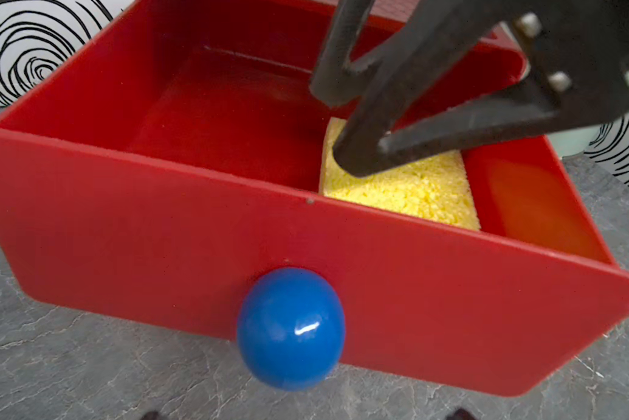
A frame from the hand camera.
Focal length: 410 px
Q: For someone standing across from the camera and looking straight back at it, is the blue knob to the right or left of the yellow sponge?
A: right
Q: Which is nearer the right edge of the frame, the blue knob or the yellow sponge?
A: the yellow sponge
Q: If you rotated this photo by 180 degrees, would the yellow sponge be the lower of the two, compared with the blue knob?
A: yes
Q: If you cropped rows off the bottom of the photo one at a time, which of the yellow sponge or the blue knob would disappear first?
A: the blue knob
